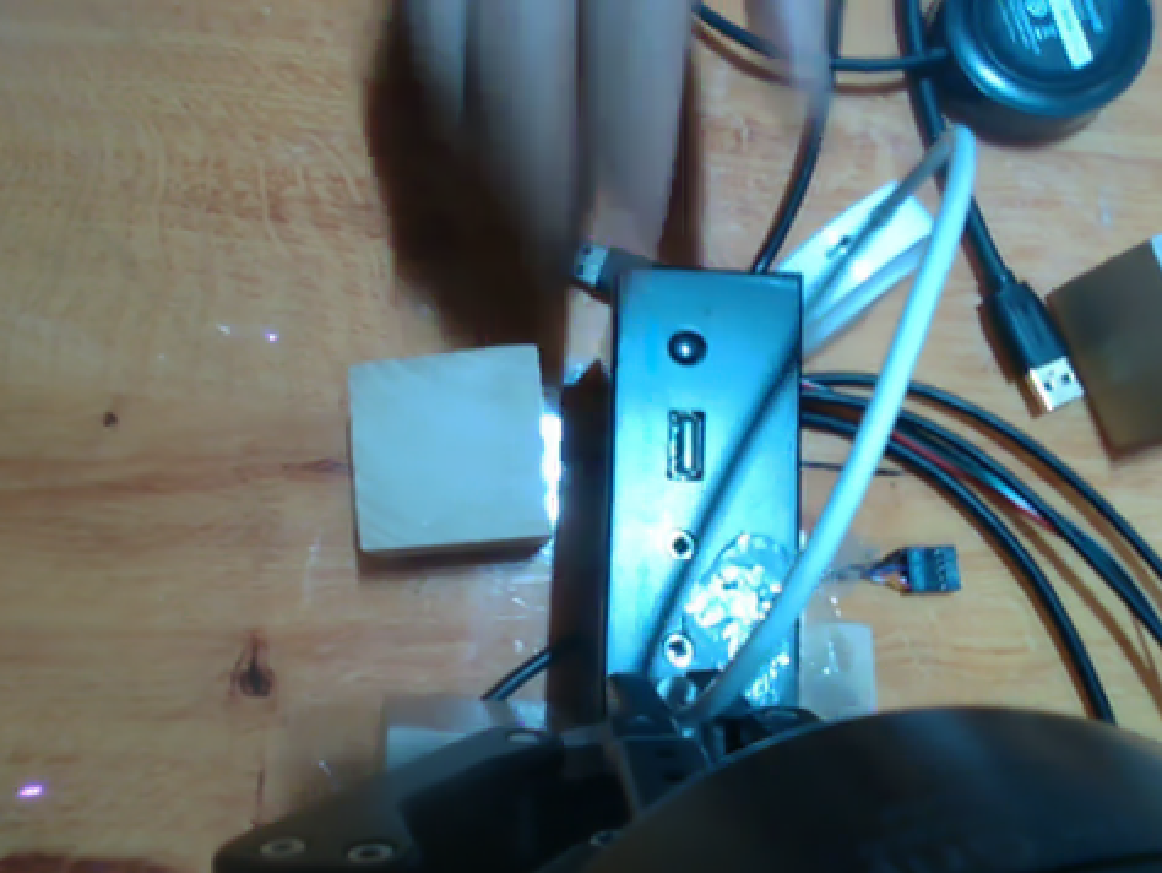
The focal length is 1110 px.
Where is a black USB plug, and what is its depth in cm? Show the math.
Location: (1030, 339)
Endpoints: (1001, 287), (1064, 404)
Size in the image = sqrt((1064 - 1001)^2 + (404 - 287)^2) = 133 px
Real size ≈ 3.8 cm
Distance from the camera = focal length * real size / size in the image = 1110 * 3.8 / 133 = 31.7 cm
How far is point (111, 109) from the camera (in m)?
0.34
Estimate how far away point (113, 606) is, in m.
0.32
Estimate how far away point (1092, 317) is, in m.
0.31
